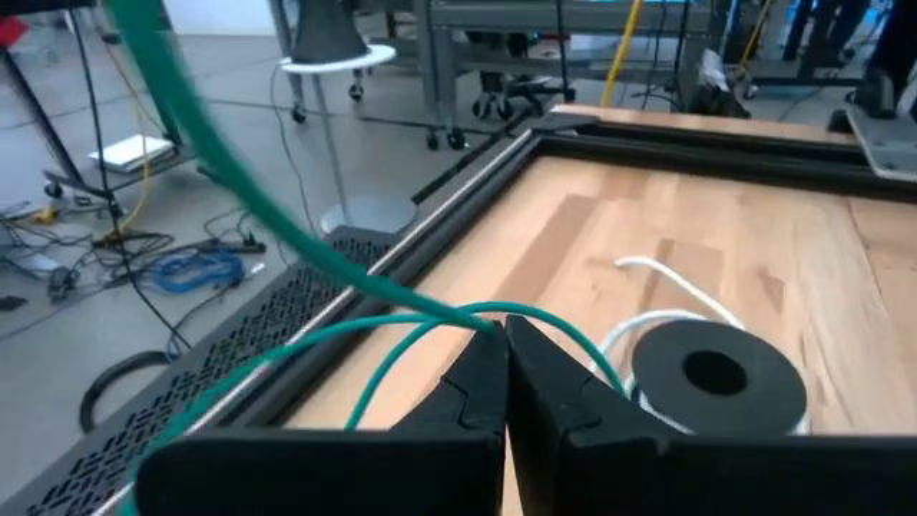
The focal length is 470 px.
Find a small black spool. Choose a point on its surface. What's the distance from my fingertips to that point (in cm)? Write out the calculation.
Where the fingertips would meet: pixel (505, 343), depth ~ 11.0 cm
Small black spool: pixel (718, 380), depth ~ 20.4 cm
Ahead = object depth - fingertip depth = 20.4 - 11.0 = 9.4 cm
Right of the fingertips ~ 10.3 cm
Down from the fingertips ~ 3.3 cm
Distance = sqrt(ahead**2 + right**2 + down**2) = sqrt(9.4**2 + 10.3**2 + 3.3**2) = 14.3 cm
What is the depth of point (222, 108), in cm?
329.9
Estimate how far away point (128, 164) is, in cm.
214.2
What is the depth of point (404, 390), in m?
0.243
